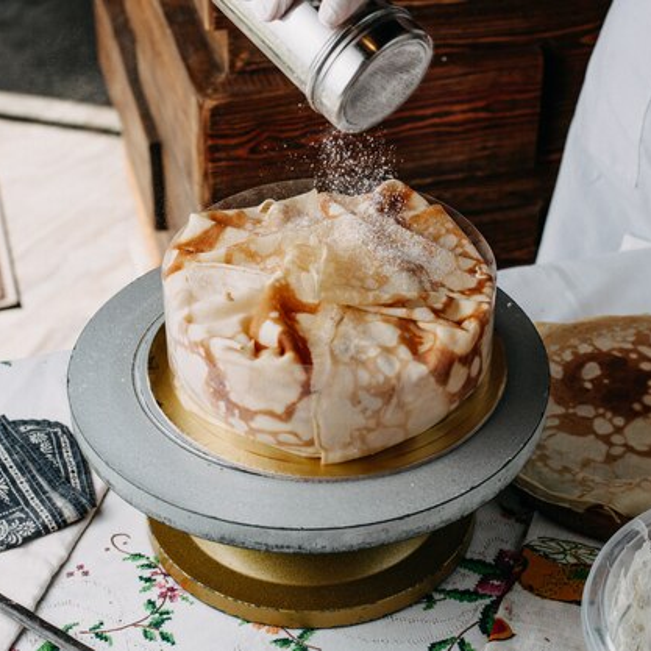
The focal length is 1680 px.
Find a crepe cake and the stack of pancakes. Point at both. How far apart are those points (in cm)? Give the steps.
Crepe cake: pixel (328, 319), depth ≈ 101.7 cm
Stack of pancakes: pixel (628, 434), depth ≈ 120.4 cm
Difference in the image plane ≈ 22.2 cm
Depth difference = 120.4 - 101.7 = 18.7 cm
Distance = sqrt(difference in the image plane^2 + depth difference^2) = sqrt(22.2^2 + 18.7^2) = 29.0 cm
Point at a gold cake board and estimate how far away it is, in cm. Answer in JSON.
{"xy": [308, 466], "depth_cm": 101.9}
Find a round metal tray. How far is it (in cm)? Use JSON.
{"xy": [283, 500], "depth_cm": 99.3}
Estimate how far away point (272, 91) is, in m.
1.796
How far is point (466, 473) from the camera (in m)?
1.017
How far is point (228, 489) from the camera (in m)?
0.996
